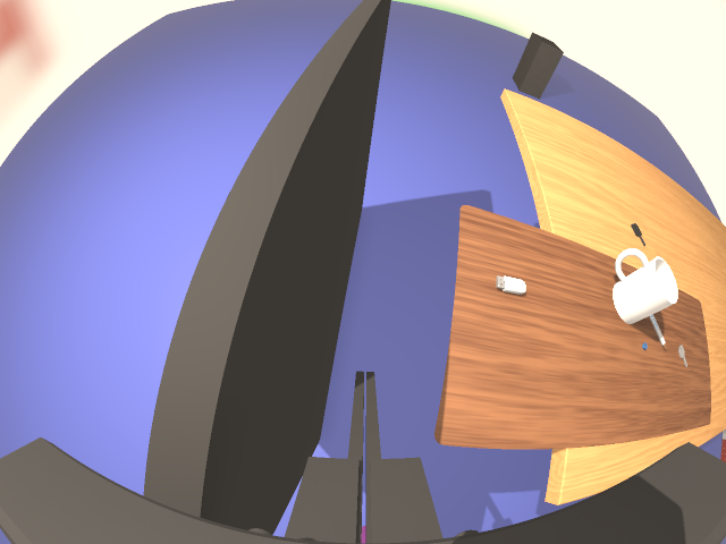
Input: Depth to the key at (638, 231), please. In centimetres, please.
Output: I'd estimate 38.4 centimetres.
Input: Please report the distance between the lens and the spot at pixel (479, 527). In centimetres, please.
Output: It's about 62.1 centimetres away.
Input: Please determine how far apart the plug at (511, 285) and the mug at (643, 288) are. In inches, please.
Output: The distance is about 8.2 inches.
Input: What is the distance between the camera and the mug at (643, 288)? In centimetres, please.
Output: Around 25.9 centimetres.
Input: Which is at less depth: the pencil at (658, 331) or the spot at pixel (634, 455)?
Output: I'd say the spot at pixel (634, 455).
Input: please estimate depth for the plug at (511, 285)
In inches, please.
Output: The plug at (511, 285) sits about 11.8 inches away.
